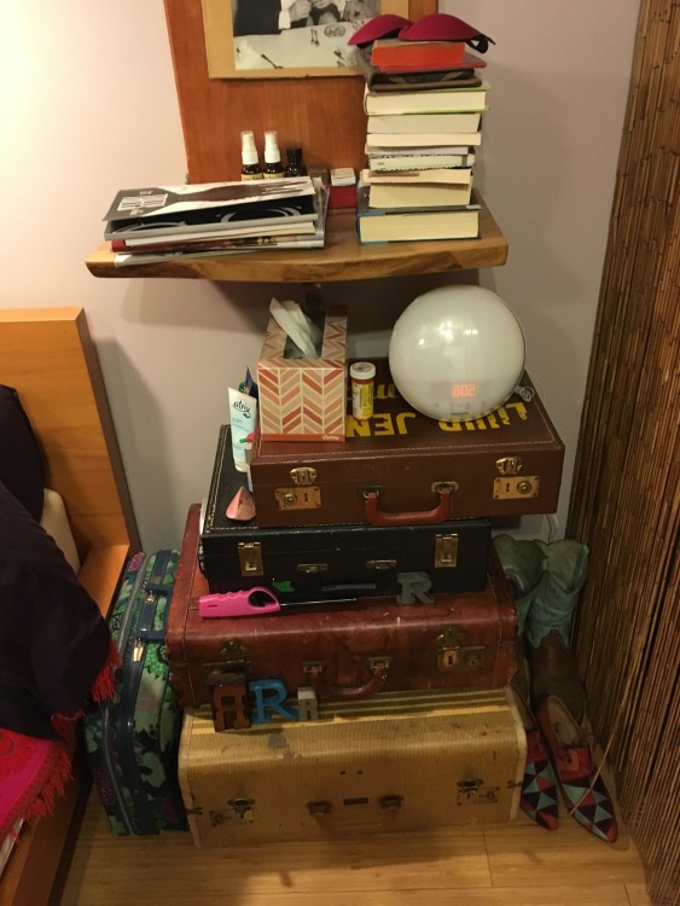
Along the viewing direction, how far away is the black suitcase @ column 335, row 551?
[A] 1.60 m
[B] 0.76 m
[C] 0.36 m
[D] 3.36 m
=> [A]
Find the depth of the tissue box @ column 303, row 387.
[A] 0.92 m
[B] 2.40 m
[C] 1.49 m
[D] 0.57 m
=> [C]
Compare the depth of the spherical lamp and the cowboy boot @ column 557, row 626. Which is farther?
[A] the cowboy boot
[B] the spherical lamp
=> [A]
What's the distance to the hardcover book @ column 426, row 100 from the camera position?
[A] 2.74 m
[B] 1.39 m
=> [B]
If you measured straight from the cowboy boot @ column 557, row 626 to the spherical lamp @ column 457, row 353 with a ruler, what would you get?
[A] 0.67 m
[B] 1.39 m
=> [A]
